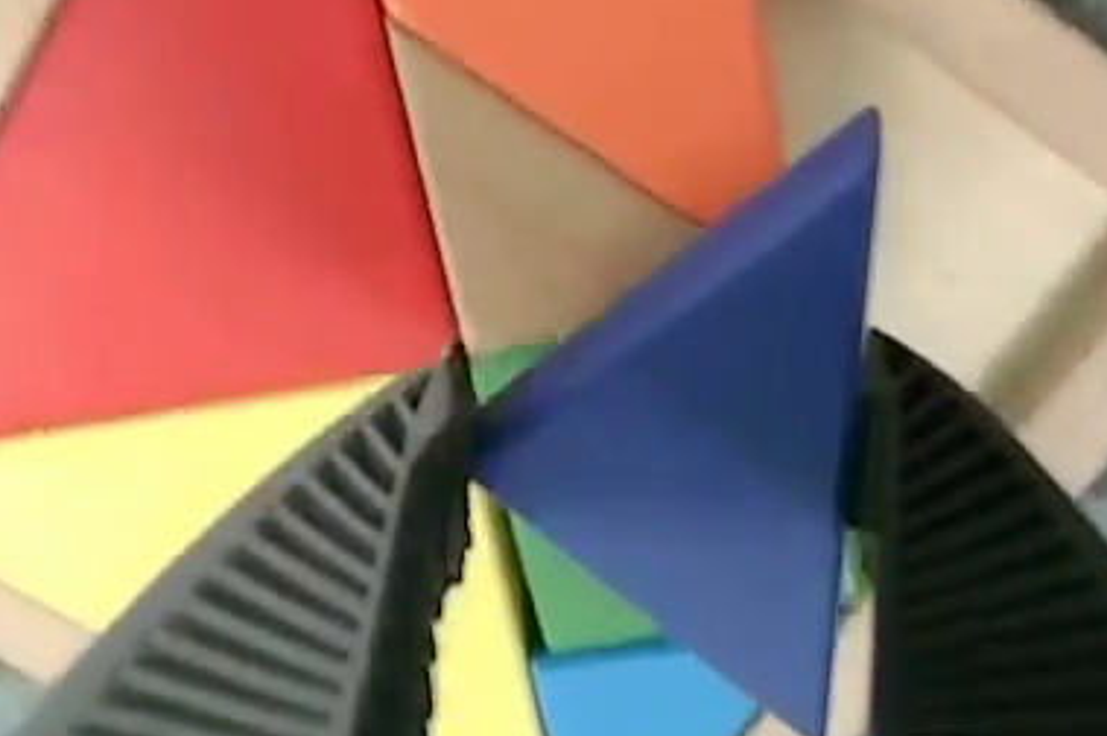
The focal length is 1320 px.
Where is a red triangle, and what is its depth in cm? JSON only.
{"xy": [194, 226], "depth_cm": 13.3}
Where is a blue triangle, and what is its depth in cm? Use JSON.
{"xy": [673, 445], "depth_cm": 11.9}
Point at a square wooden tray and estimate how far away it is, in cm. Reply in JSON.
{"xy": [1076, 240], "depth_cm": 13.7}
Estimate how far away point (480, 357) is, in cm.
13.6
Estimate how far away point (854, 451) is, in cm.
11.8
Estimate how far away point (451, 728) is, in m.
0.151
